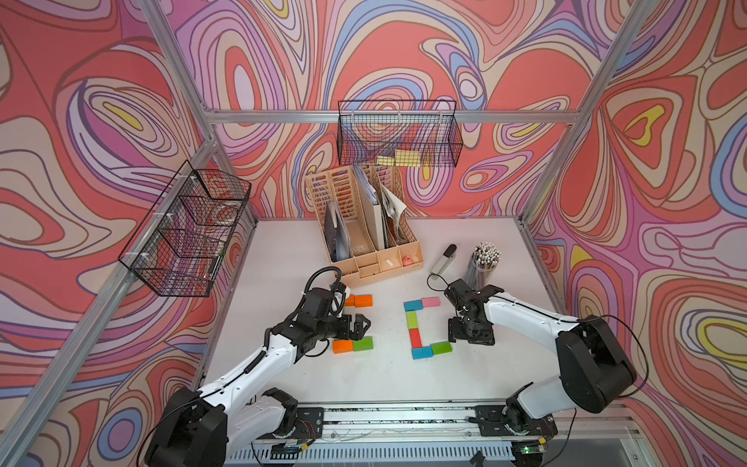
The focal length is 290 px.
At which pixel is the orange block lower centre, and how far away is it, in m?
(339, 347), 0.862 m
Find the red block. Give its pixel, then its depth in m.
(416, 338), 0.892 m
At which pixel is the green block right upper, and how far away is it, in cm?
(366, 343), 87.6 cm
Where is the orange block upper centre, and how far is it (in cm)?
(366, 300), 97.1 cm
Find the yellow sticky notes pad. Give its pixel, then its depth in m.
(395, 160), 0.867 m
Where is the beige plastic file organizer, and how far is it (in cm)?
(369, 236), 105.1 cm
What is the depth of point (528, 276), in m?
1.073
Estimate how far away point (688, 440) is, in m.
0.622
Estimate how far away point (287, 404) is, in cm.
64.3
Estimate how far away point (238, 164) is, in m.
1.060
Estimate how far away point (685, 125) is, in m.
0.615
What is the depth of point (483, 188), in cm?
115.7
